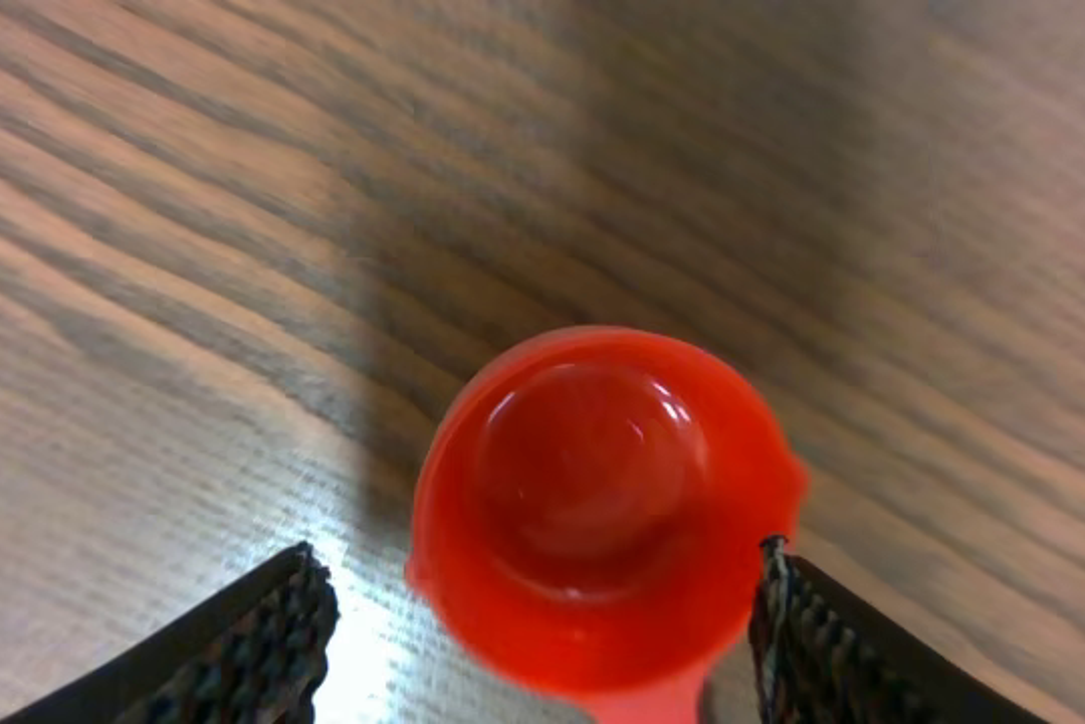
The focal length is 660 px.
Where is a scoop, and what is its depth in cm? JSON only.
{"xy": [611, 483], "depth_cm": 13.2}
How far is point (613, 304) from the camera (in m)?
0.14
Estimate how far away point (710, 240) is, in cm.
13.8
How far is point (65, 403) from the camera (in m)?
0.13
